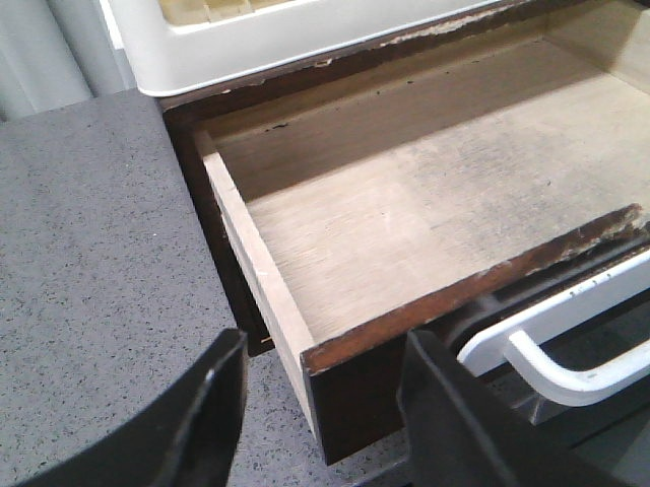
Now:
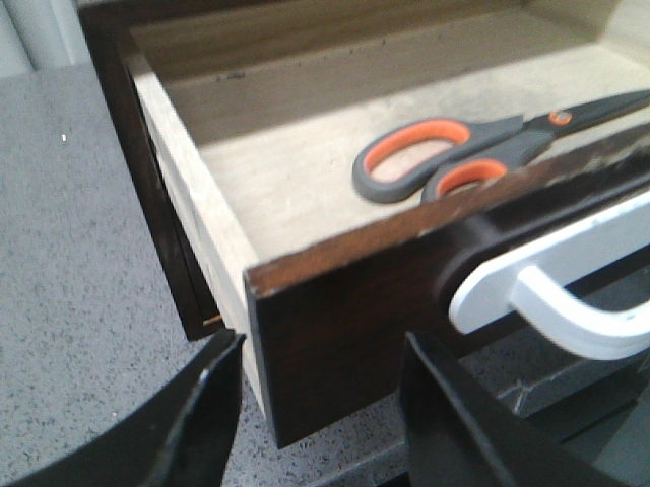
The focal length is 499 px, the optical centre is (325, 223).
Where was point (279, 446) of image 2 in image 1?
[328, 464]
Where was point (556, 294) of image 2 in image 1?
[535, 354]
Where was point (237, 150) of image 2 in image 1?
[284, 200]
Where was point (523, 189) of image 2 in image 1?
[507, 279]
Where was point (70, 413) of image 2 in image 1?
hidden
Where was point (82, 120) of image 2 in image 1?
[142, 147]
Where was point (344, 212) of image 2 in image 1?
[377, 262]
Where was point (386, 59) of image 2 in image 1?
[412, 102]
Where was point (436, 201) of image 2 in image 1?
[440, 291]
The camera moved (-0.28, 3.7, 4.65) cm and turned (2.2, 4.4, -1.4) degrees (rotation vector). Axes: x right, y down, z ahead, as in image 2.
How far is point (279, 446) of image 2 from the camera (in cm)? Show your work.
Same point in image 1: (328, 464)
Lens distortion: small
With the camera's turn undone = (328, 464) rotated by (-2.2, -4.4, 1.4) degrees = (283, 488)
Parallax in y = 488 - 446 = 42 px
Pixels from centre = 488 - 223 = 265 px
Depth = (focal length · move down - pixels from centre · move ahead) / parallax = (499 · 3.7 - 265 · 4.65) / 42 = (1846.3 - 1232.25) / 42 = 614.05 / 42 = 14.6 cm
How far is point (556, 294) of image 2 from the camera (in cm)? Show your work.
Same point in image 1: (535, 354)
Lens distortion: small
With the camera's turn undone = (535, 354) rotated by (-2.2, -4.4, 1.4) degrees = (490, 375)
Parallax in y = 375 - 294 = 81 px
Pixels from centre = 375 - 223 = 152 px
Depth = (focal length · move down - pixels from centre · move ahead) / parallax = (499 · 3.7 - 152 · 4.65) / 81 = (1846.3 - 706.8) / 81 = 1139.5 / 81 = 14.1 cm
